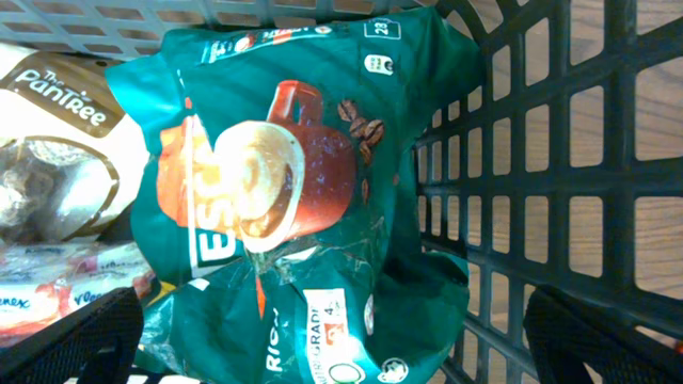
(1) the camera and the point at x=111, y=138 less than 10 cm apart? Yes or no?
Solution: no
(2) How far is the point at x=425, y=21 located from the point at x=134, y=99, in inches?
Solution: Looks like 7.1 in.
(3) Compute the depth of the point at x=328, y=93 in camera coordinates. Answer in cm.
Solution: 15.0 cm.
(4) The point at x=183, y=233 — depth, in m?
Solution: The depth is 0.195 m.
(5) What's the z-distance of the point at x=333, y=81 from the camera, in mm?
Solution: Depth: 151 mm.
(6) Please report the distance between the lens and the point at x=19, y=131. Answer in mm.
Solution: Close to 225 mm.
